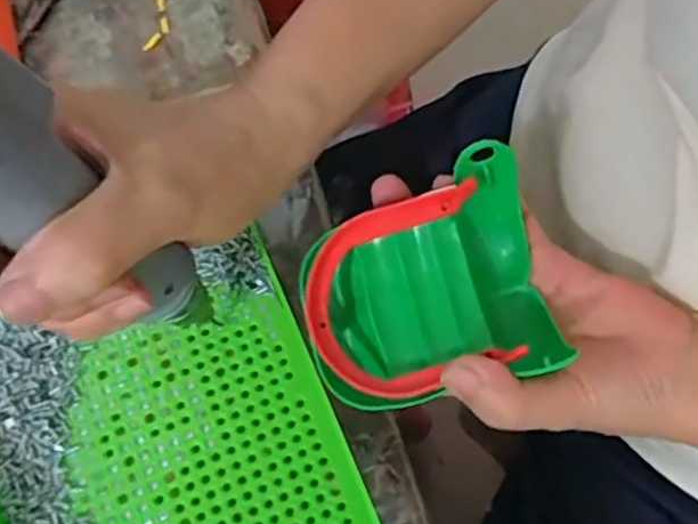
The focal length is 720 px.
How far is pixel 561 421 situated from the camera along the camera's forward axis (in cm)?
27.1

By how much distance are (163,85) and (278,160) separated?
180 millimetres

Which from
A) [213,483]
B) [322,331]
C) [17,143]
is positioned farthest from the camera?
[213,483]

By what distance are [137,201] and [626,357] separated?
7.81 inches

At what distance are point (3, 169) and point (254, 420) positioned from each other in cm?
17.3

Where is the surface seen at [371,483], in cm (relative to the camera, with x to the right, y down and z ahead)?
(1.1, 10.1, 32.8)

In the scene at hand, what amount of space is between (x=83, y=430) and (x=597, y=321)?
232 mm

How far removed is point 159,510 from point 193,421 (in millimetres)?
40

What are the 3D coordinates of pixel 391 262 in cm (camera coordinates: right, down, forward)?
(1.9, 0.0, 30.6)

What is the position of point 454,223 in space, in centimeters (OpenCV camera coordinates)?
(4.5, -1.6, 30.0)

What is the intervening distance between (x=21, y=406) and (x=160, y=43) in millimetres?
212

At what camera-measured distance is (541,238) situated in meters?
0.316

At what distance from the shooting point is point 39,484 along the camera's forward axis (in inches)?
12.84

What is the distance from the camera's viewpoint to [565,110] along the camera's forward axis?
1.168 feet

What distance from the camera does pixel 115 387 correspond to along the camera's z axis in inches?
13.51

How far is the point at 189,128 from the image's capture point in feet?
0.808

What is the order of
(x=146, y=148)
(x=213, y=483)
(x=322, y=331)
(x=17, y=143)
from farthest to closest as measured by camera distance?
(x=213, y=483), (x=322, y=331), (x=146, y=148), (x=17, y=143)

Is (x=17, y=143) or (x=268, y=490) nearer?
(x=17, y=143)

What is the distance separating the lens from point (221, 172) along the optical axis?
24.5 cm

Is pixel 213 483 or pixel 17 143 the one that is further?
pixel 213 483

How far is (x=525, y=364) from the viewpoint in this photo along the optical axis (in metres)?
0.264

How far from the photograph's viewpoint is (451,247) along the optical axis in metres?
0.300
